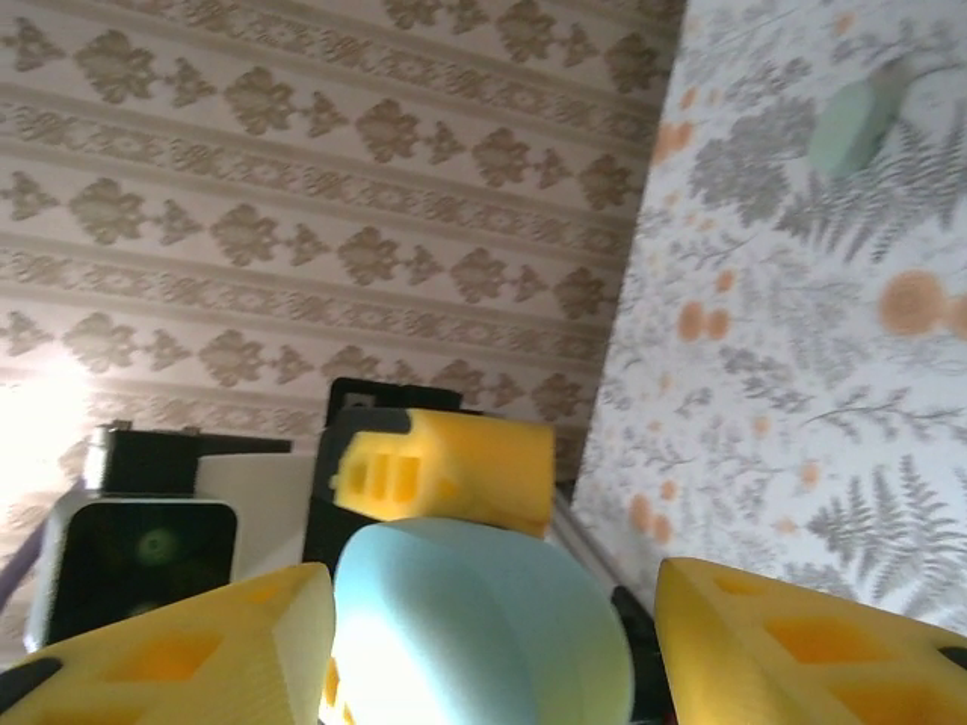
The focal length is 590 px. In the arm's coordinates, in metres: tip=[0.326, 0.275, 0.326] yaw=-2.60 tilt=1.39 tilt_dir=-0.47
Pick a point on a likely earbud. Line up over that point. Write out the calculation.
Likely earbud: at (852, 120)
Spot straight below the gripper: (495, 586)
Offset right in the picture ≈ -0.061 m (measured in the arm's xy plane; from this camera angle, the point appears right of the landing spot)
Offset up in the picture ≈ 0.313 m
Picture right, in the arm's axes = (cos(yaw), sin(yaw)) = (cos(-2.60), sin(-2.60)) = (-0.857, -0.516)
Picture up, in the arm's axes = (-sin(yaw), cos(yaw)) = (0.516, -0.857)
Move = offset right × picture right + offset up × picture up = -0.061 × (-0.857, -0.516) + 0.313 × (0.516, -0.857) = (0.214, -0.237) m
New position = tip + move = (0.326, 0.275) + (0.214, -0.237) = (0.540, 0.038) m
Distance to move = √(0.214² + (-0.237)²) = 0.319 m
Lined up to begin with (within 0.02 m)? 0.319 ≥ 0.02, so no
